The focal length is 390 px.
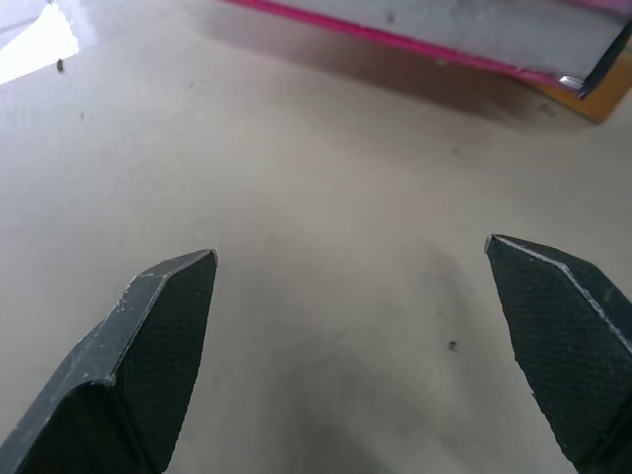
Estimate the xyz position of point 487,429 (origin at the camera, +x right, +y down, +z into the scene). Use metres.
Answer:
(0.045, 0.050, 0.101)

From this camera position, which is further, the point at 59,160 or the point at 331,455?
the point at 59,160

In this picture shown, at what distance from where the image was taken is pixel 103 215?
0.430ft

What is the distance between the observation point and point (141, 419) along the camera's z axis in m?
0.062

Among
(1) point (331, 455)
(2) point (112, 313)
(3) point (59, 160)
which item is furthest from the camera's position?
(3) point (59, 160)

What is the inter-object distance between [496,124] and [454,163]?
0.107ft

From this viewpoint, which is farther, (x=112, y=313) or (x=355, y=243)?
(x=355, y=243)

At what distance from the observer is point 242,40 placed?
0.185 m

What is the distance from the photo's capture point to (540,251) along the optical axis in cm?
8.1

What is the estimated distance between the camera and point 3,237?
12.4 cm

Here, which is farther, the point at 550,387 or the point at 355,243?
the point at 355,243

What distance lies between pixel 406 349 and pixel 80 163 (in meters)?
0.131

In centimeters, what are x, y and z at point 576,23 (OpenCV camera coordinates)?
(8.0, -6.6, 11.8)

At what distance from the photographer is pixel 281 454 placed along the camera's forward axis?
96 mm

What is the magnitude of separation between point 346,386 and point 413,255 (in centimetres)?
4.8

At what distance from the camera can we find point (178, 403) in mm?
75

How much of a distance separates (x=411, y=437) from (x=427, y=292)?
0.138ft

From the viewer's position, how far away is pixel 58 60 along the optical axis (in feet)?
0.566

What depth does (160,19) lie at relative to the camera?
7.56 inches

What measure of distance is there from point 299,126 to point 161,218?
65 mm

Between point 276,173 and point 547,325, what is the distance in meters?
0.100

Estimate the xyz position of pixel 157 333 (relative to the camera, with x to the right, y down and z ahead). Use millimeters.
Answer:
(-28, 17, 68)

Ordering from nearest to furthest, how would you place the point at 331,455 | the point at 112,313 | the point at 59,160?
1. the point at 112,313
2. the point at 331,455
3. the point at 59,160
